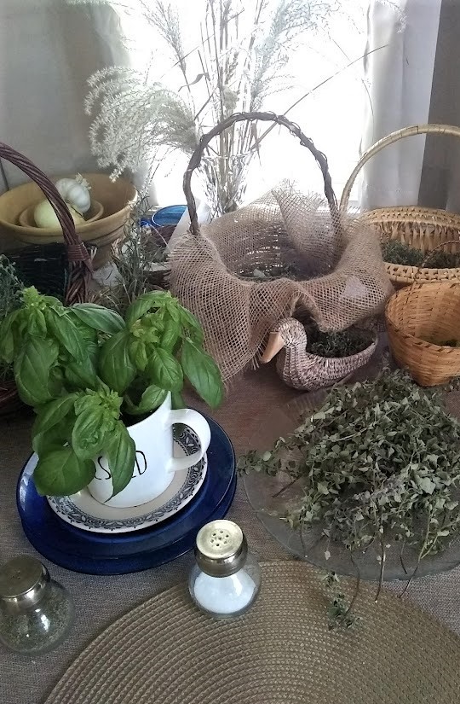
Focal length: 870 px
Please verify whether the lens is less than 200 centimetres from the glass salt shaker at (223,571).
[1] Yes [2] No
1
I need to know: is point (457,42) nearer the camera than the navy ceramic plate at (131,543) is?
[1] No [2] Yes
1
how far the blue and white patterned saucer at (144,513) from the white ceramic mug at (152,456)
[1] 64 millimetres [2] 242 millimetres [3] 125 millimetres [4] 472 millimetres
1
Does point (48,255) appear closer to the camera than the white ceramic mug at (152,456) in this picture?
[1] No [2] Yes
1
